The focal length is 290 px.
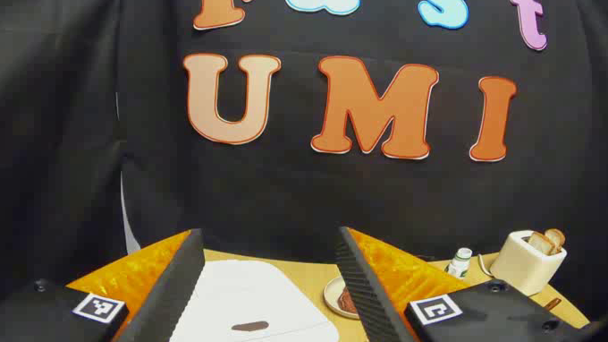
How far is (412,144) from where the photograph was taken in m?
0.812

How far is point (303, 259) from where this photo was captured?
96.4cm

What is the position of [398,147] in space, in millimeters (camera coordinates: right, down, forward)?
(281, -70, 817)

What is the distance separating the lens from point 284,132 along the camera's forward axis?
0.834 meters

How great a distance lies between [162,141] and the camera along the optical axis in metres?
0.886

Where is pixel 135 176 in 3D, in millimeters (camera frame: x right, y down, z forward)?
(-614, 50, 928)

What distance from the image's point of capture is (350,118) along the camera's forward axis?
0.804 meters

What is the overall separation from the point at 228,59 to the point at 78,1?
56.0cm

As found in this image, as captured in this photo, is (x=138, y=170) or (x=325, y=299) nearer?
(x=325, y=299)

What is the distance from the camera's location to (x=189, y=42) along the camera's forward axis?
0.768m

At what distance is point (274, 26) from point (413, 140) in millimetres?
568

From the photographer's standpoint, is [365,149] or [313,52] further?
[365,149]

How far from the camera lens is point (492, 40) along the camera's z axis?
2.265 feet

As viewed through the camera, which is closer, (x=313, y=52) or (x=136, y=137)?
(x=313, y=52)

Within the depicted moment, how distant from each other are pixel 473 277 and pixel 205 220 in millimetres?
914

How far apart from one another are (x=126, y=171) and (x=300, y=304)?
0.854 meters

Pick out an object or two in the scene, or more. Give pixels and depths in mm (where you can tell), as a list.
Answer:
- white toaster [529, 259]
- small plate [340, 297]: 667 mm
- brown oval button [249, 326]
- small bottle [460, 261]: 561 mm

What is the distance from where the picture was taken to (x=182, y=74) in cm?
81.3
